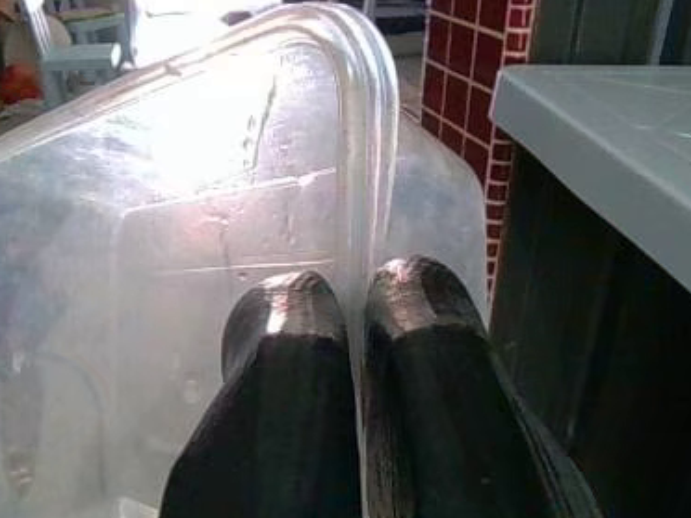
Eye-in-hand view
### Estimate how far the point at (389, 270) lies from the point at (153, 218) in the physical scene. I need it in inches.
3.0 in.

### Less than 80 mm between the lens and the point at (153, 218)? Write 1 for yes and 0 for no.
0

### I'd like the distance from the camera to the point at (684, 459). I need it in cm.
85.7 cm.

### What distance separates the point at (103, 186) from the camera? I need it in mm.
156 mm.

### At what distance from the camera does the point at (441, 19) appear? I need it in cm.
73.9 cm.

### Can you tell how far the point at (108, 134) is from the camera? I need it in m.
0.143 m.

